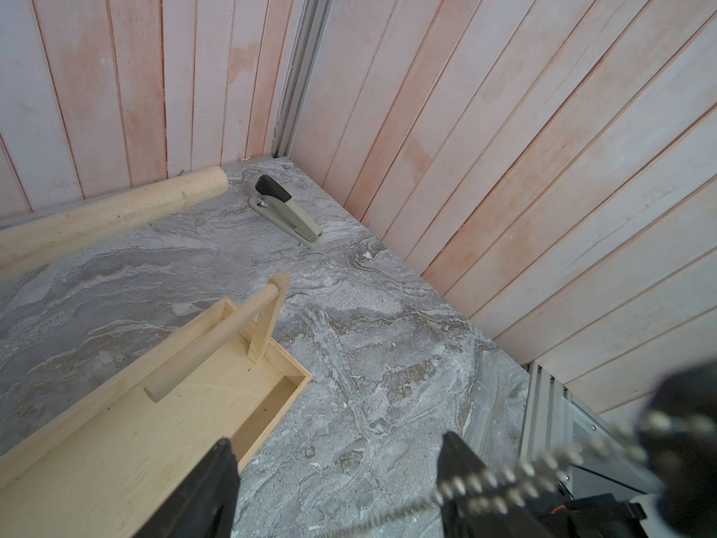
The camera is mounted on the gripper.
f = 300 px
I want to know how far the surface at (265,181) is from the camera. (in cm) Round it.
53 cm
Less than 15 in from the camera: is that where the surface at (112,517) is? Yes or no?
Yes
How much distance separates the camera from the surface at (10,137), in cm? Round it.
32 cm
